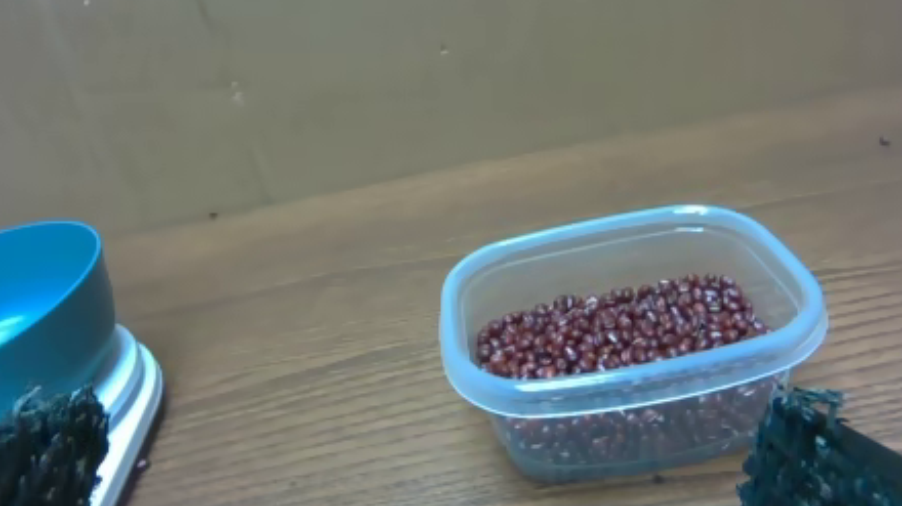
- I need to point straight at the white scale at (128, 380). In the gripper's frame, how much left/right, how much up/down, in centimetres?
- It's 17.5 centimetres to the left and 18.4 centimetres down.
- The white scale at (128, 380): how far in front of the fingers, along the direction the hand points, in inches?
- 8.7 inches more.
